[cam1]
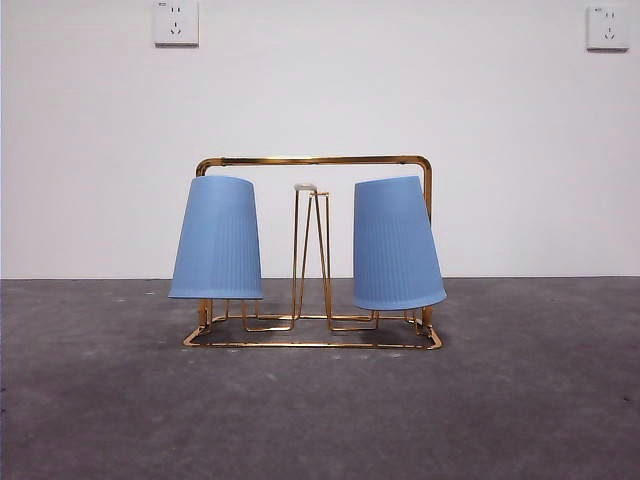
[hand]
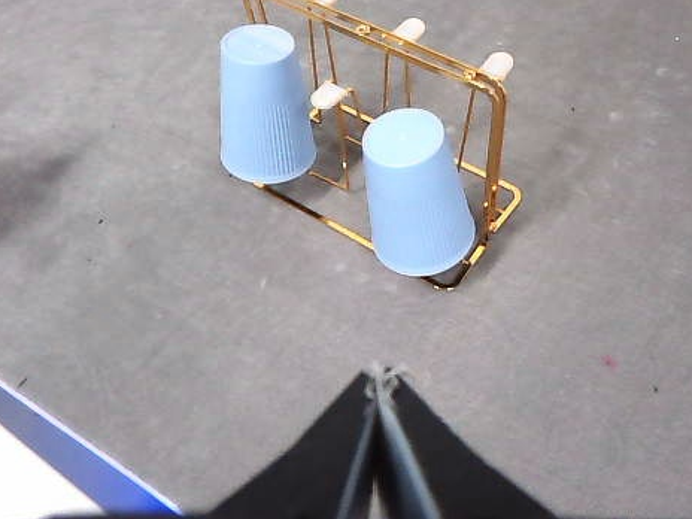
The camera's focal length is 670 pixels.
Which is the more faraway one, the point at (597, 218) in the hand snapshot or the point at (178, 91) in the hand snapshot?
The point at (178, 91) in the hand snapshot is further.
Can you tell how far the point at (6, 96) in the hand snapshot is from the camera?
About 0.716 meters from the camera.
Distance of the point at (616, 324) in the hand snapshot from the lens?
It's about 0.510 meters away.
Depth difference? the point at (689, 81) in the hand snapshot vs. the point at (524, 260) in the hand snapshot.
0.094 meters behind.
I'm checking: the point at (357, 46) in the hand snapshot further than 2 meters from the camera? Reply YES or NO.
NO
